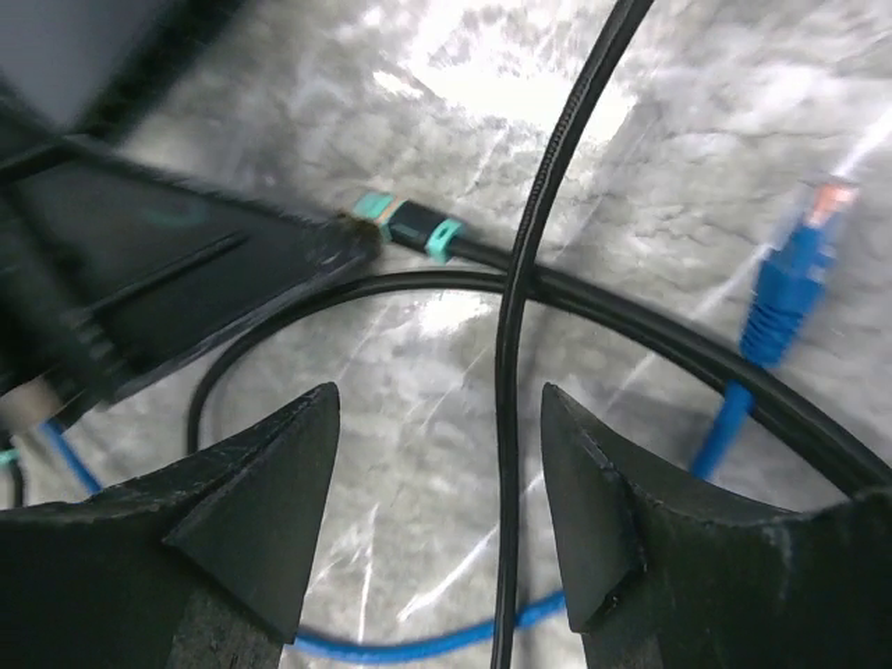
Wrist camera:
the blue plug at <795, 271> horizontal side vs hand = right
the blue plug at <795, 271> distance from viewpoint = 0.12 m
